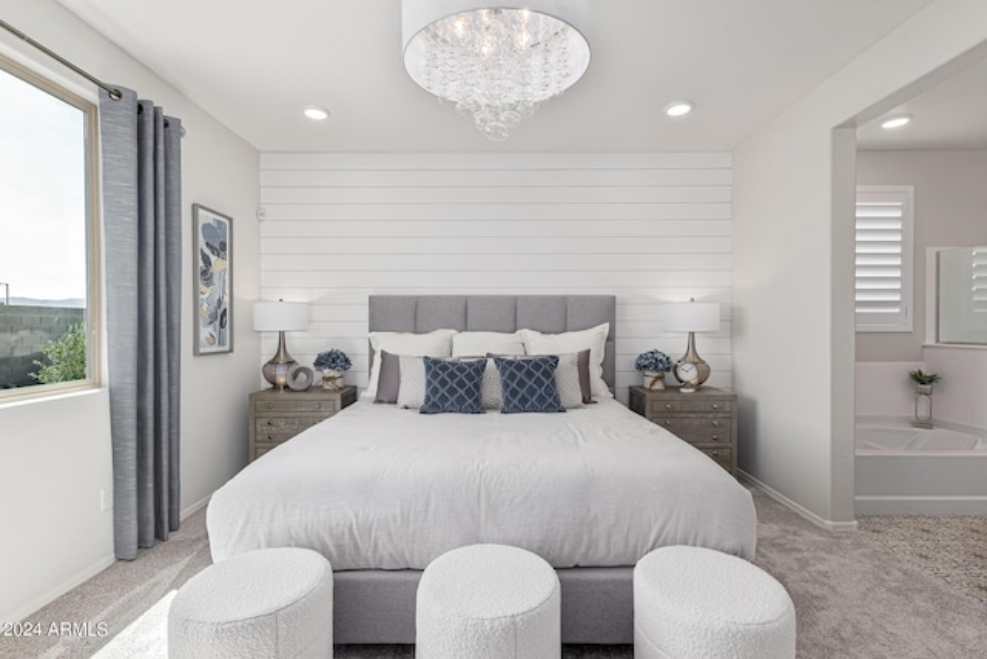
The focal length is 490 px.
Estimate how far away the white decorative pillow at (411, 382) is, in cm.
312.9
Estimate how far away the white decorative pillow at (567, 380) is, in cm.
311.7
